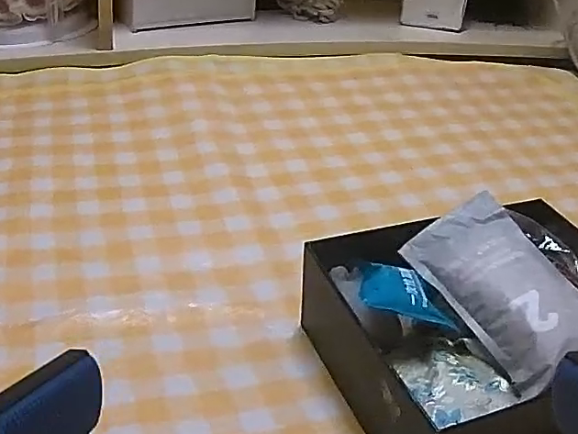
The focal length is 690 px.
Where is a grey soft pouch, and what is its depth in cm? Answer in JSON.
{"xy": [509, 295], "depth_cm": 39.4}
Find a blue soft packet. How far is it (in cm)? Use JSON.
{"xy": [392, 287], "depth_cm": 40.0}
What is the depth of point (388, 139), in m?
0.706
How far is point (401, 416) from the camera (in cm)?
34.4
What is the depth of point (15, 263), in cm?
47.4
